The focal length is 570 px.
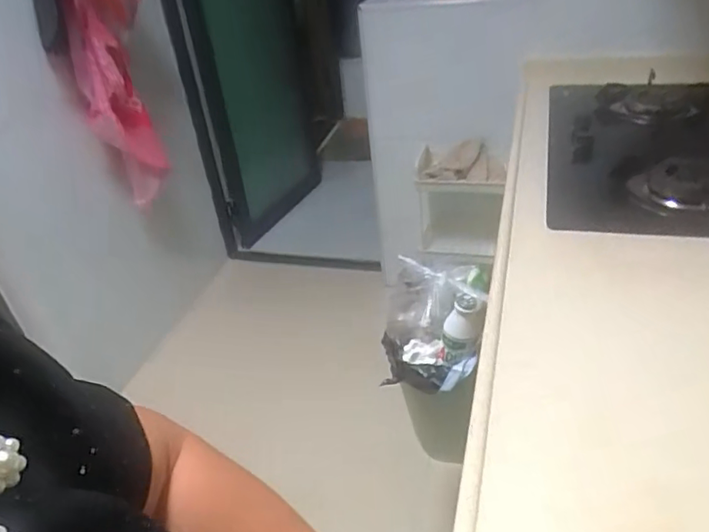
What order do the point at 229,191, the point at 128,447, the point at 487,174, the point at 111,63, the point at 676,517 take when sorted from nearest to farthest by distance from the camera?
the point at 128,447, the point at 676,517, the point at 111,63, the point at 487,174, the point at 229,191

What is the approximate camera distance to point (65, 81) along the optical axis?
66.72 inches

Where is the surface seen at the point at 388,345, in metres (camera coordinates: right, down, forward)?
(0.060, 0.139, 0.997)

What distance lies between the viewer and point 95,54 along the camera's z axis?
5.644 ft

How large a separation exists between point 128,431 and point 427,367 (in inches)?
25.30

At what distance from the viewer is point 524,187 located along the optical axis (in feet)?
3.457

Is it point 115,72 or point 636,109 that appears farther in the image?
point 115,72

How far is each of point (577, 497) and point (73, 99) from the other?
1764 millimetres

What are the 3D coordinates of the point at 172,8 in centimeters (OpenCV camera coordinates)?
(-68.6, -97.0, 215.0)

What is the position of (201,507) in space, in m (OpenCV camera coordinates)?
(-0.097, 0.152, 0.359)

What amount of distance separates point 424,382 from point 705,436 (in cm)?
41.3

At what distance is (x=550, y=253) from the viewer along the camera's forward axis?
95.2cm

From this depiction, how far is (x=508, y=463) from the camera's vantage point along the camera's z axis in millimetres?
596

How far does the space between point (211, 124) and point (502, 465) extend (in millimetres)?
2088

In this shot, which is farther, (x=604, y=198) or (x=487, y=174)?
(x=487, y=174)

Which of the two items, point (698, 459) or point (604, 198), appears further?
point (604, 198)

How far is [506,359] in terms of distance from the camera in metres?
0.738

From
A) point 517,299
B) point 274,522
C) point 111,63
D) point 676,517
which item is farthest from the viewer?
point 111,63

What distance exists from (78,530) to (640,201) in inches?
44.28

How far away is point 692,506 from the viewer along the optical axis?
53.1 centimetres

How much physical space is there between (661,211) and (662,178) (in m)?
0.080

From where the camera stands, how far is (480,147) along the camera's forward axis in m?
1.932

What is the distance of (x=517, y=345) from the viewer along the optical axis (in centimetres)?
76.4
